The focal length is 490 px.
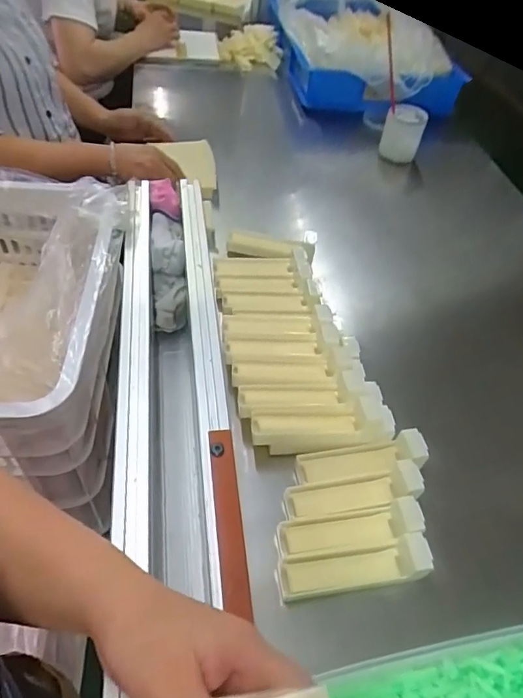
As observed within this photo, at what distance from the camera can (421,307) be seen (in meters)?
1.917

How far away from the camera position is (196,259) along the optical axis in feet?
1.962

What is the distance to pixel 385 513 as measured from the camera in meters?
0.520

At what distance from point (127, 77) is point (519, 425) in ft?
6.411

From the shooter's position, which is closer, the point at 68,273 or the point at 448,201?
the point at 68,273

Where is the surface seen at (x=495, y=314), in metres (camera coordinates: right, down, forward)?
(0.889, -0.130, 1.865)

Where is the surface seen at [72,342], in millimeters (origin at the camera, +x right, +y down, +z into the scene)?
(-183, -7, 473)

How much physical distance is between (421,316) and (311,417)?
1.514 meters

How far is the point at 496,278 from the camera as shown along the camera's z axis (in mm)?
1794

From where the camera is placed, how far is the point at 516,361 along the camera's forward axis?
6.354 feet

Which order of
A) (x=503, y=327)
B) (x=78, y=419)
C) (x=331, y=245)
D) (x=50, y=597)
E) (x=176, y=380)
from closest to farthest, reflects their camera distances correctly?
(x=50, y=597)
(x=78, y=419)
(x=176, y=380)
(x=331, y=245)
(x=503, y=327)

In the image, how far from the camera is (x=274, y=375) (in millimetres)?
602

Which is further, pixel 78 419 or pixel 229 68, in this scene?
pixel 229 68

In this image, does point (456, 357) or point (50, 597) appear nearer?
point (50, 597)

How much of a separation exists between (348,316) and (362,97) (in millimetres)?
995

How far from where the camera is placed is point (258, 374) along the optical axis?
1.968ft

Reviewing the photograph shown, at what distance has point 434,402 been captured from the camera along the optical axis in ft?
6.997

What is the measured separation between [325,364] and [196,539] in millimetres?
255

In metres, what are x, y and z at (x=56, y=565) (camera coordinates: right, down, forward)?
(-0.112, 0.118, 0.269)

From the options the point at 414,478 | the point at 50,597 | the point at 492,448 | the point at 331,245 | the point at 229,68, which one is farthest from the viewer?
the point at 492,448

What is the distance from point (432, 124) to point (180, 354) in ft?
3.147

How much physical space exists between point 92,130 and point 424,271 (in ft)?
4.008

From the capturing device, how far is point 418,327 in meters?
1.990
